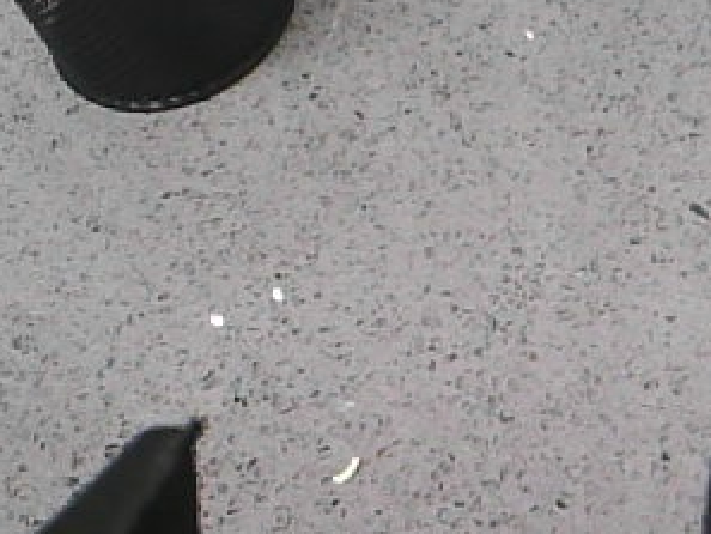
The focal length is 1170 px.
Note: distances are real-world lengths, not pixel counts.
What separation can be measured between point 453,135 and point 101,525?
25.7cm

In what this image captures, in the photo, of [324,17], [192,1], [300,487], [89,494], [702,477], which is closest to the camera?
[89,494]

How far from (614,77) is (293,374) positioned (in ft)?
0.416

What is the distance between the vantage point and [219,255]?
33.8 centimetres

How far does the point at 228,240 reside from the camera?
340mm

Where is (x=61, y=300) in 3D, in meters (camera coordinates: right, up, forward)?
(-0.083, -0.009, 0.342)

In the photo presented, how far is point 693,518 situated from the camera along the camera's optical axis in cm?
27.2

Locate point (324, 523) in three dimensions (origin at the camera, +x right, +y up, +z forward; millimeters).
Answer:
(-7, -62, 292)

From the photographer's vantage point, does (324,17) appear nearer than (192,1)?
No

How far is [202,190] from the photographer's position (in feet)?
1.151

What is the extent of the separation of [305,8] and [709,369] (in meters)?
0.177

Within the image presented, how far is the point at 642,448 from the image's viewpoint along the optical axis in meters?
0.282

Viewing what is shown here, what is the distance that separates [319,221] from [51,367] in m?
0.082

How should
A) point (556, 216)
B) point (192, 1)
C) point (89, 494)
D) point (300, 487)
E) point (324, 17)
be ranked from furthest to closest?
point (324, 17) → point (192, 1) → point (556, 216) → point (300, 487) → point (89, 494)

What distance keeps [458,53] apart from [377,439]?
0.410 ft

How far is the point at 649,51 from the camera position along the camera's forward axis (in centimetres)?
33.9

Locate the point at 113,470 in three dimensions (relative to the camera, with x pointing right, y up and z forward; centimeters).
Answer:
(-2.1, -1.7, 10.5)

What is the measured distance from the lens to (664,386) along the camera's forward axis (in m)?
0.288

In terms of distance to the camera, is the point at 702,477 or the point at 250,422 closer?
the point at 702,477

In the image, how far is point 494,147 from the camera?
335mm

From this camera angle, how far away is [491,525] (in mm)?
282

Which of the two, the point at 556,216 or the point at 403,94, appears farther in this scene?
the point at 403,94

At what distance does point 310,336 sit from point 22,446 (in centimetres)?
7.9
